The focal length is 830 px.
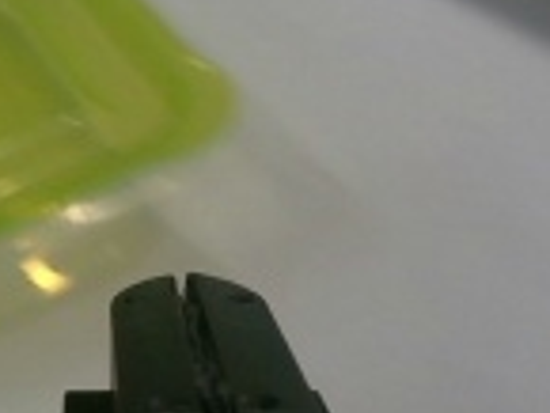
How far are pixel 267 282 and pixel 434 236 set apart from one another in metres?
0.046

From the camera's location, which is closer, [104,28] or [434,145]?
[104,28]

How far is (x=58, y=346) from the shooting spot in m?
0.202

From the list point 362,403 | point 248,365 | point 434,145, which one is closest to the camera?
point 248,365

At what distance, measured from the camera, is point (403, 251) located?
225 millimetres

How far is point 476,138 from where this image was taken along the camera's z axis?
251 millimetres

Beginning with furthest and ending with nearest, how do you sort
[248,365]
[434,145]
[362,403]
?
[434,145] > [362,403] > [248,365]

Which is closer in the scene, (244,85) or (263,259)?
(263,259)

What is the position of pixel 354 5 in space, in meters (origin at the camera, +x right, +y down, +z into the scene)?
(0.024, -0.065, 0.289)

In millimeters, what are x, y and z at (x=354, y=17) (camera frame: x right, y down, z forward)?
(24, -61, 286)

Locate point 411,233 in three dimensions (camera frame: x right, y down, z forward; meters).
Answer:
(0.035, 0.008, 0.229)

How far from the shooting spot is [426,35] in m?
0.280

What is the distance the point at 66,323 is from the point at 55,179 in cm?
5.0

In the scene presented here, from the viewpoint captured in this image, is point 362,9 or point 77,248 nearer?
point 77,248

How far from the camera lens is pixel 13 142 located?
0.802ft

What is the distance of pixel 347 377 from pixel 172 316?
0.111m

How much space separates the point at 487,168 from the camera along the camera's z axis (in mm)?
244

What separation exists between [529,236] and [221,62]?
0.350 feet

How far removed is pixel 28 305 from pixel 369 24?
14.6 centimetres

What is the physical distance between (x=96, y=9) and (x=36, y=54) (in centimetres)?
6.2

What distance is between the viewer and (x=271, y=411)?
3.03 inches

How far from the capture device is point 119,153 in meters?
0.175

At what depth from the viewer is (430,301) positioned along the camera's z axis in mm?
215
